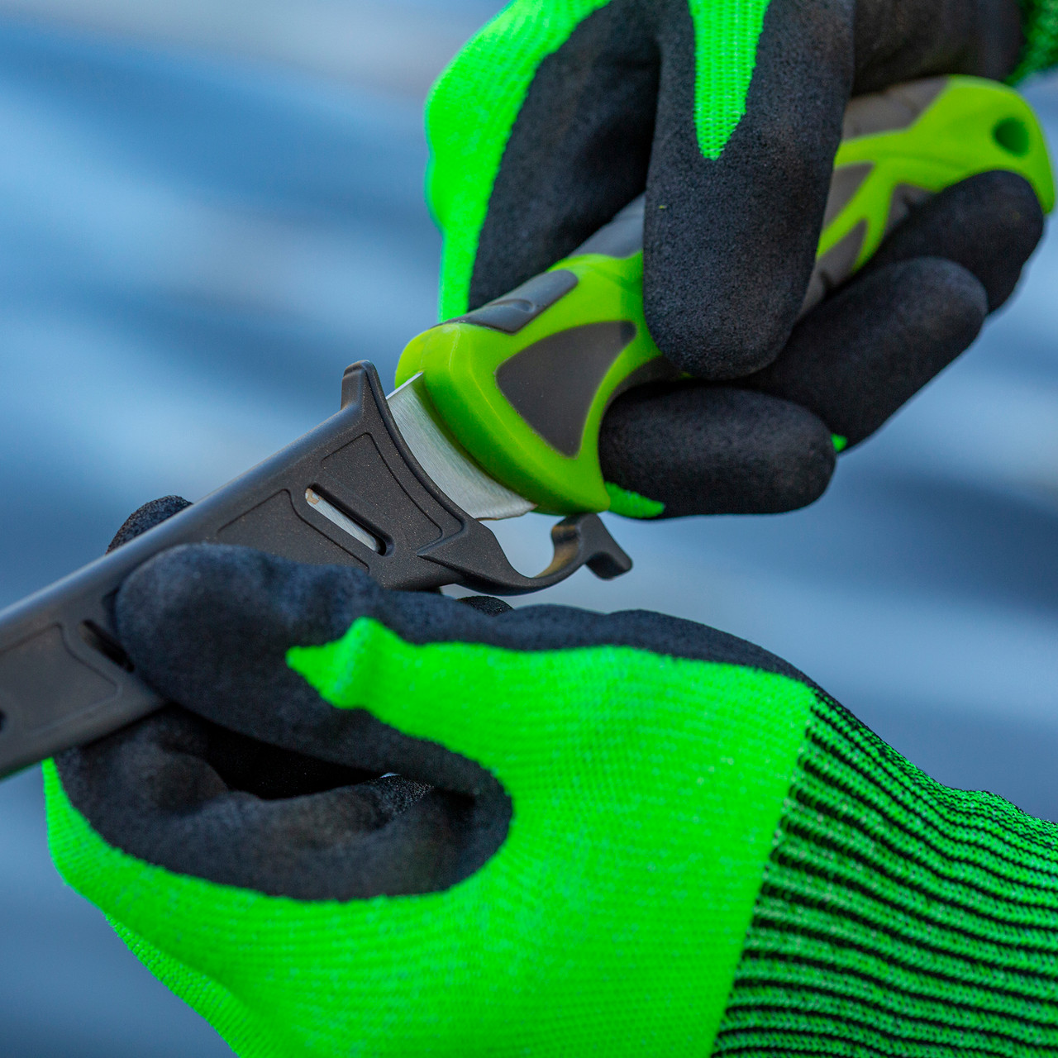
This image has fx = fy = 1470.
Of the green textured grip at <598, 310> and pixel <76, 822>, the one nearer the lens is pixel <76, 822>.
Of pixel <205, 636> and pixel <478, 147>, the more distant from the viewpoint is pixel <478, 147>.
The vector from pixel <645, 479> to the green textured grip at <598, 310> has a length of 0.037 m.
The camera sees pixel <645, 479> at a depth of 0.294 m.
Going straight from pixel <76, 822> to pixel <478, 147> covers 0.169 m.
